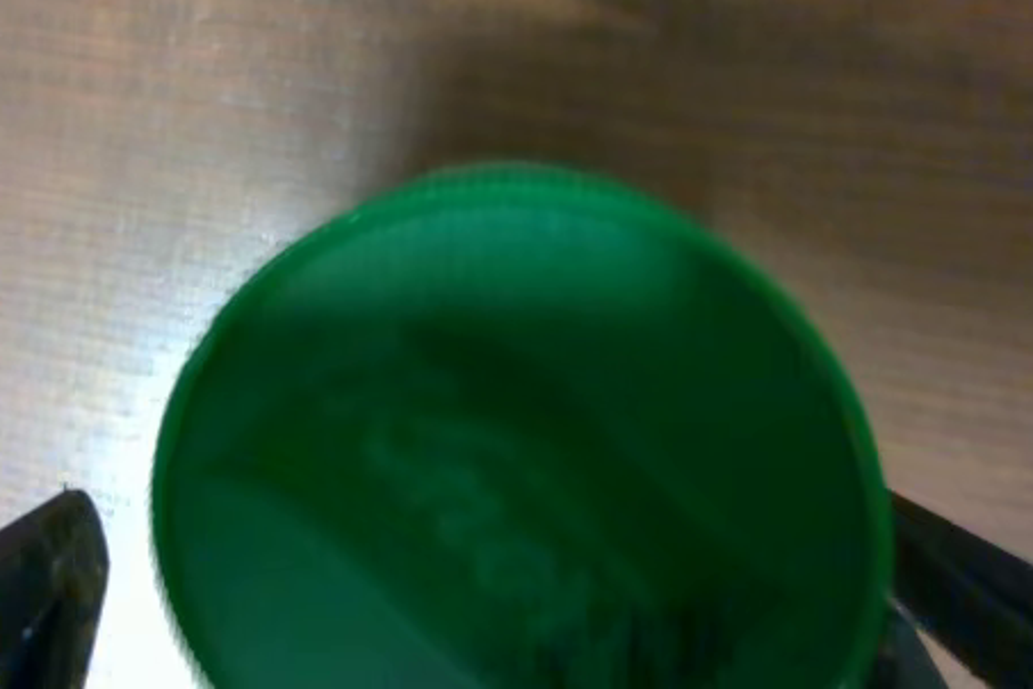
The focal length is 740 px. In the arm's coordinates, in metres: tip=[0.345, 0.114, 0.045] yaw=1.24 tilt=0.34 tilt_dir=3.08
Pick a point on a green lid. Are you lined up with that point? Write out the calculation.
Green lid: pixel (518, 475)
Where the gripper would land: (431, 546)
Error right in the image ≈ 0.011 m
Error up in the image ≈ 0.018 m
Image right, in the arm's axes = (cos(yaw), sin(yaw)) = (cos(1.24), sin(1.24)) = (0.325, 0.946)
Image up, in the arm's axes = (-sin(yaw), cos(yaw)) = (-0.946, 0.325)
Move = error right × image right + error up × image up = 0.011 × (0.325, 0.946) + 0.018 × (-0.946, 0.325) = (-0.013, 0.016) m
Target = tip + move = (0.345, 0.114) + (-0.013, 0.016) = (0.332, 0.130) m
Distance to move = √((-0.013)² + 0.016²) = 0.021 m
Lined up (within 0.02 m)? 0.021 ≥ 0.02, so no
